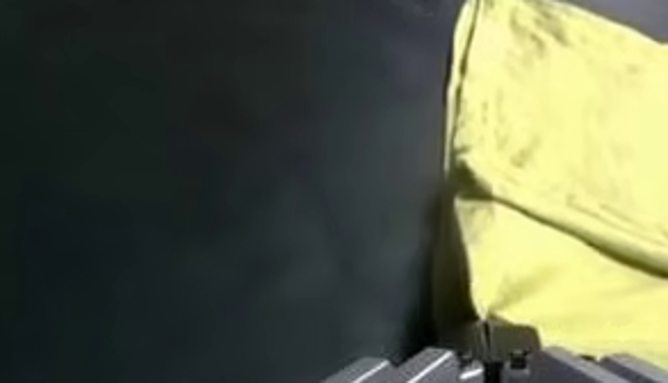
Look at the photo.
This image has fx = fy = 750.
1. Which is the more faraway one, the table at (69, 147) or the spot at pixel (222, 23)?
The spot at pixel (222, 23) lies farther out.
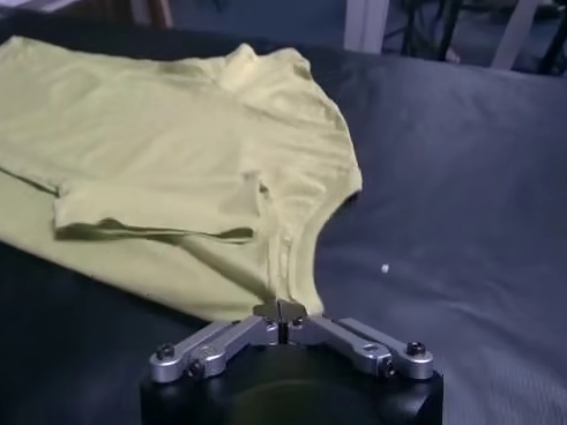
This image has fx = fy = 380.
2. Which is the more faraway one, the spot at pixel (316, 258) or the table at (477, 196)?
The table at (477, 196) lies farther out.
